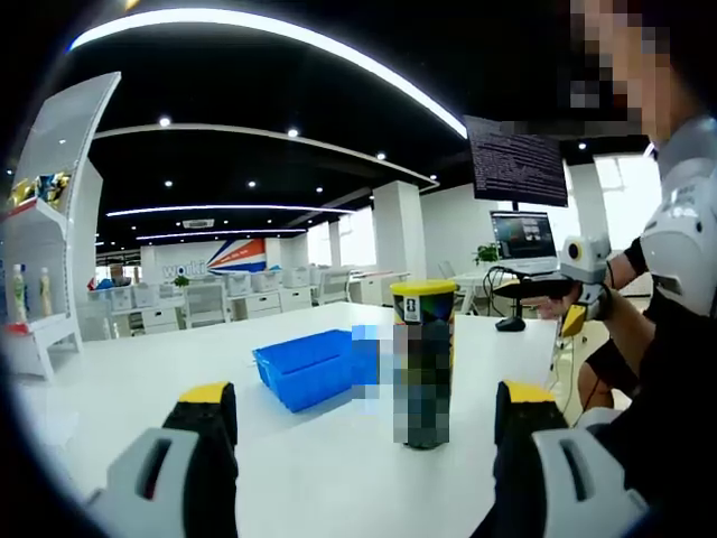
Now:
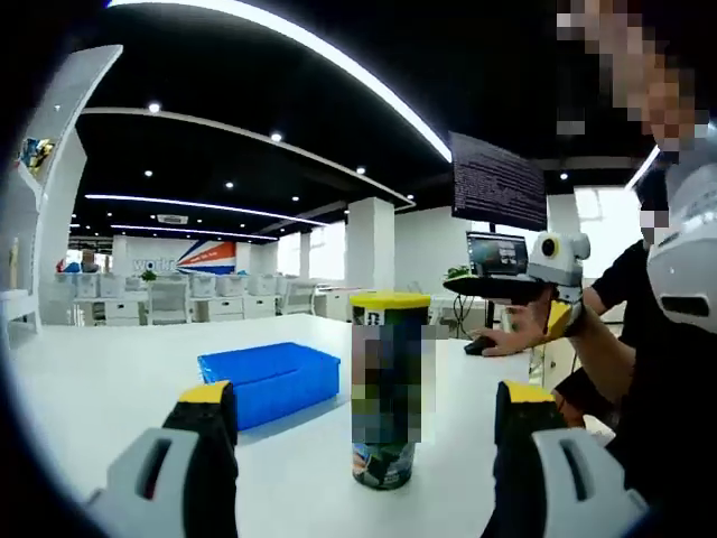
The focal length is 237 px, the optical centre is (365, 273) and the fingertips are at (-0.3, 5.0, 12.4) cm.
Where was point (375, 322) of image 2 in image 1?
[413, 307]
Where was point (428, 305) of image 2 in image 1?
[455, 289]
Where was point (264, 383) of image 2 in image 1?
[307, 371]
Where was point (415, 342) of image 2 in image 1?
[445, 320]
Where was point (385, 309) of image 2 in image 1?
[419, 296]
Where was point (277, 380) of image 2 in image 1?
[319, 367]
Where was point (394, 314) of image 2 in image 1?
[427, 299]
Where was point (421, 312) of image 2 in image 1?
[449, 296]
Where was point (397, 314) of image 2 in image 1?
[429, 299]
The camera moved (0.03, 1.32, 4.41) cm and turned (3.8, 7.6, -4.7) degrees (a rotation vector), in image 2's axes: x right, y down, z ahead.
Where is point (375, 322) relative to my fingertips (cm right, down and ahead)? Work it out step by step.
Match in image 1: (413, 307)
Lens distortion: small
Corrected for the turn = (413, 307) rotated by (-3.8, -7.6, 4.7) degrees = (378, 325)
Disparity in x = 378 - 375 = 3 px, too small to triangulate
Estimated depth ≈ 16.4 cm
Right of the camera = (x - centre x) * depth / focal length = (375 - 365) * 16.4 / 237 = 0.7 cm
Down from the camera = (y - centre y) * depth / focal length = (322 - 273) * 16.4 / 237 = 3.4 cm
Offset = (right, down, depth) - fingertips = (0.7, 3.4, 16.4) - (-0.3, 5.0, 12.4) = (1.0, -1.6, 4.0) cm
If I closed now, would that point be between the fingertips? no
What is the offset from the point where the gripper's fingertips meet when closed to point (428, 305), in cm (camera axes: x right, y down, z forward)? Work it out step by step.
Match in image 1: (455, 289)
Lens distortion: too large to triangulate
Estimated depth ≈ 17.5 cm
Right of the camera ≈ 4.8 cm
Down from the camera ≈ 2.5 cm
Offset = (right, down, depth) - fingertips = (4.8, 2.5, 17.5) - (-0.3, 5.0, 12.4) = (5.1, -2.5, 5.1) cm
If I closed now, would that point be between the fingertips? no
